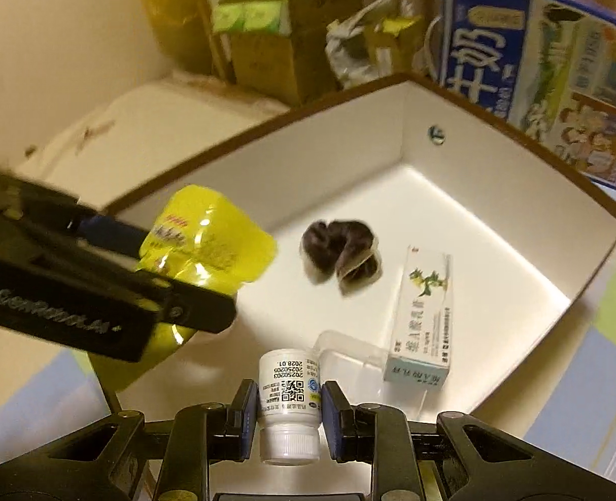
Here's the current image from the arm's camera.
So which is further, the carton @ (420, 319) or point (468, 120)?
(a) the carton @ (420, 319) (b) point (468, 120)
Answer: (b)
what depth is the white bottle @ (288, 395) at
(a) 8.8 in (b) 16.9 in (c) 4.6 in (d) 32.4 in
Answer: (c)
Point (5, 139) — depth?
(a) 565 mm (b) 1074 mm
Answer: (b)
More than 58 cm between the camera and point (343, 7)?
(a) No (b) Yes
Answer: (b)
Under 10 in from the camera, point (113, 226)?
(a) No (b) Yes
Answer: (b)
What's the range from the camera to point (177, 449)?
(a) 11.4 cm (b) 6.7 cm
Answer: (b)
